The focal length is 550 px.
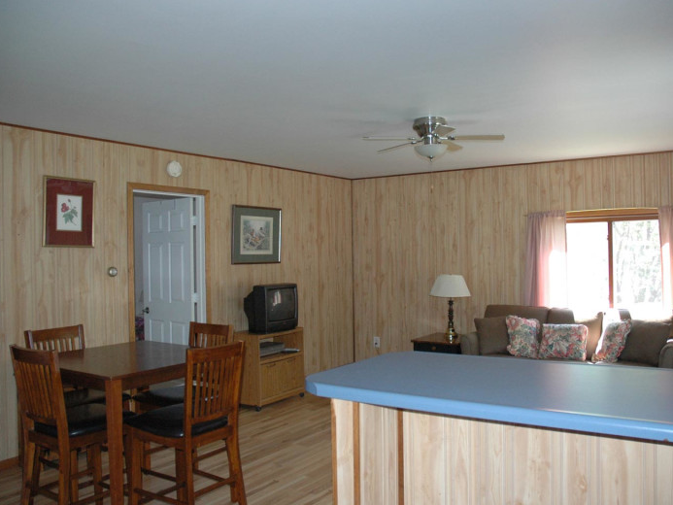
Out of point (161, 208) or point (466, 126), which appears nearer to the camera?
point (466, 126)

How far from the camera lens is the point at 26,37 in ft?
7.62

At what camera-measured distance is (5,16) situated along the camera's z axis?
2.13 metres

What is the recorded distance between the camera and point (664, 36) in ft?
7.64

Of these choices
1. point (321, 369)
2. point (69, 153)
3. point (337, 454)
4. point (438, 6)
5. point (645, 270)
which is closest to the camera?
point (337, 454)

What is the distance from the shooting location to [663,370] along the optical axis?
1603 mm

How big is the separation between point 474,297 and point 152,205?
352 centimetres

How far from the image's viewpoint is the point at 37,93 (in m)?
3.12

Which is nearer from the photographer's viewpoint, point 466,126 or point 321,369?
point 466,126

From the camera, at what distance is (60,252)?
410 cm

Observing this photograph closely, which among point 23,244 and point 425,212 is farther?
point 425,212

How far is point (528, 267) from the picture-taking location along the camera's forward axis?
18.4ft

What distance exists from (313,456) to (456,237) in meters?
3.13

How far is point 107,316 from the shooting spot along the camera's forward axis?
14.3ft

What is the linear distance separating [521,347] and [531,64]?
10.0 ft

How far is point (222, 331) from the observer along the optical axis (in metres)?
3.60

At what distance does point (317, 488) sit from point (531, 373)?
2259 millimetres

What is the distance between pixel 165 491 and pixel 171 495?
467mm

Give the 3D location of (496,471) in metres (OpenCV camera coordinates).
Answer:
(0.47, 0.64, 1.59)

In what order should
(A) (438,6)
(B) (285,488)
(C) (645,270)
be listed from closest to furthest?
(A) (438,6)
(B) (285,488)
(C) (645,270)

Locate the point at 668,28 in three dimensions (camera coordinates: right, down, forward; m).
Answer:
(1.39, -0.93, 2.25)

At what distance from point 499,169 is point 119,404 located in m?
4.54

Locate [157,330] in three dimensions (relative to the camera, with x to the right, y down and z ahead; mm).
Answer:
(-1763, 772, 5450)
